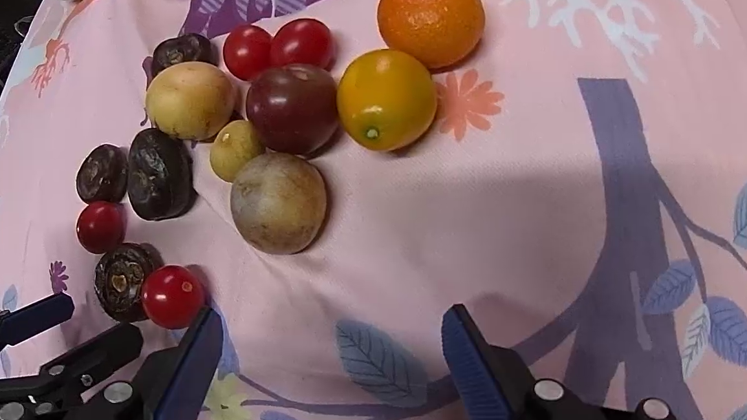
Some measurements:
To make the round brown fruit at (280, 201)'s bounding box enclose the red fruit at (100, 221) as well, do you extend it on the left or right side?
left

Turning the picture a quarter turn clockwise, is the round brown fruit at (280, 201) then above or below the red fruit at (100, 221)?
below

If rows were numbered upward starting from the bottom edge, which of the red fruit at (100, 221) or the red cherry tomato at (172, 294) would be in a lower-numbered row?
the red cherry tomato

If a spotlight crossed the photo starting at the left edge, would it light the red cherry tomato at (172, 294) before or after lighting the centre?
before

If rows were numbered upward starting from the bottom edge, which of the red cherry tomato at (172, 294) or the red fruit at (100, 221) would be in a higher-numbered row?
the red fruit

